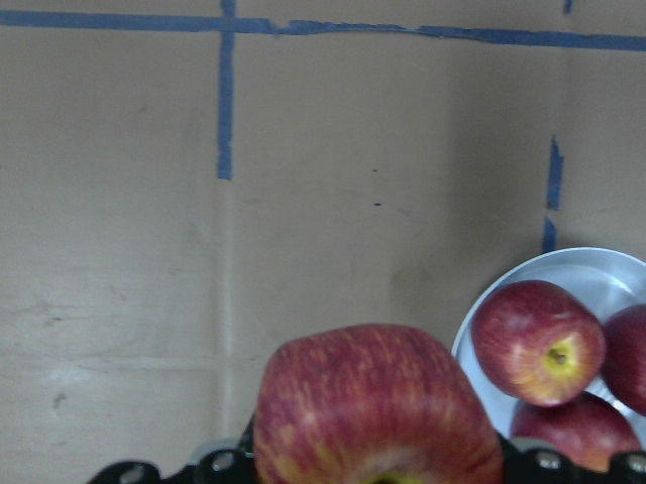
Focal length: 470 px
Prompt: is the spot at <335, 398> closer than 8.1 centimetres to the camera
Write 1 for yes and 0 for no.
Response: 0

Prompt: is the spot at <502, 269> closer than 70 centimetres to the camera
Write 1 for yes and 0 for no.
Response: 1

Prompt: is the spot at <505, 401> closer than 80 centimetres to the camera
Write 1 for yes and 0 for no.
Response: 1

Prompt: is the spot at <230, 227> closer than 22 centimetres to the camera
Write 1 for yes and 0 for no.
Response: 0

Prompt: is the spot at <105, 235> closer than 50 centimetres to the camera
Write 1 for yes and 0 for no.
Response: 1

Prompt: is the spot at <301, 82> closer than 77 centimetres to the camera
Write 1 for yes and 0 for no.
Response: 1

